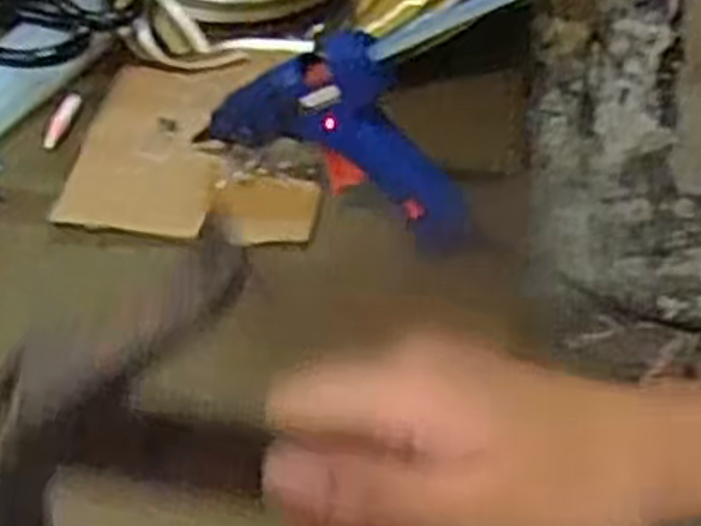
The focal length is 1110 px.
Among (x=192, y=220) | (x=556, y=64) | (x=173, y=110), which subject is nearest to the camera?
(x=192, y=220)

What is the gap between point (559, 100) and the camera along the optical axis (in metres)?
0.682

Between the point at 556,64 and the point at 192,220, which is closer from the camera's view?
the point at 192,220

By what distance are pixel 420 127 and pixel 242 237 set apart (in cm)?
21.6

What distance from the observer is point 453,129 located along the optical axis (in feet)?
2.322

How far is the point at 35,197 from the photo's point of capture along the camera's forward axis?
1.825 ft

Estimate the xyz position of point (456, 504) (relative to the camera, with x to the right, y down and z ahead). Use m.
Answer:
(0.026, 0.061, 0.284)

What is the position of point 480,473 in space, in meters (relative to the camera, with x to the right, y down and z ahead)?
(0.033, 0.054, 0.288)

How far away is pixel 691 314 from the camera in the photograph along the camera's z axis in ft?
2.249

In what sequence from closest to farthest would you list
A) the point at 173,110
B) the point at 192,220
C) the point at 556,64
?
the point at 192,220
the point at 173,110
the point at 556,64

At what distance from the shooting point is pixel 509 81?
691 mm

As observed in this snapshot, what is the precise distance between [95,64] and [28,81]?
50mm

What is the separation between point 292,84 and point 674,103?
213 mm

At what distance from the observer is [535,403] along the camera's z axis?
0.304 meters

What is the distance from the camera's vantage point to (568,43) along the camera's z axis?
0.657 m

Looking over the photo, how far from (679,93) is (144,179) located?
0.276 m

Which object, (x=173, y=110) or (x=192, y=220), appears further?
(x=173, y=110)

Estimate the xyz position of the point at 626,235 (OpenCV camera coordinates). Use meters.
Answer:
(0.156, -0.015, 0.659)

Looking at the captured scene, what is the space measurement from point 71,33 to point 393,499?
40.6 centimetres

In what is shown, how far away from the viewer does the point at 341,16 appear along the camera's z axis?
2.229ft

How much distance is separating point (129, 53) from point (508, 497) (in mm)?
415

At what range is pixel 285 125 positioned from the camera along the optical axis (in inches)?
20.31
